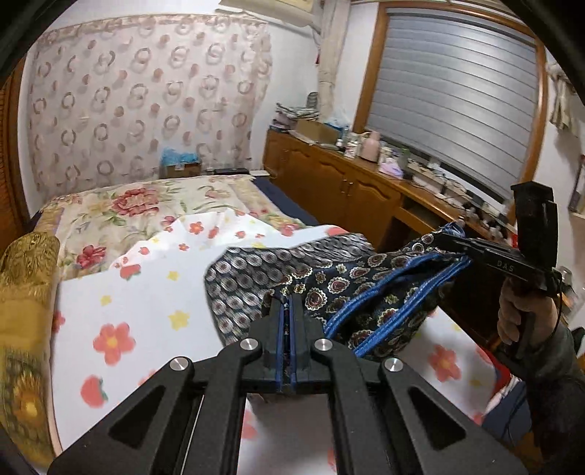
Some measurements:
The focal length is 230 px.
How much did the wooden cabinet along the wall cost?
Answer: The photo can't tell us what the cabinet cost.
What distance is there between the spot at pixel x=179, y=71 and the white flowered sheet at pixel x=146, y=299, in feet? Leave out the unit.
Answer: 6.2
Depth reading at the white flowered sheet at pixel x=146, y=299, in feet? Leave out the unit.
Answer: 0.8
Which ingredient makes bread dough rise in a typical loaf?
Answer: Yeast
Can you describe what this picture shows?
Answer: A black gripper reaches over a surface covered with a flowery sheet and patterned cloth, in a room with a bed, a curtain and a long wooden cabinet, while a hand holds a black device on the right.
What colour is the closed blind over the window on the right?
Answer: The blind is grey.
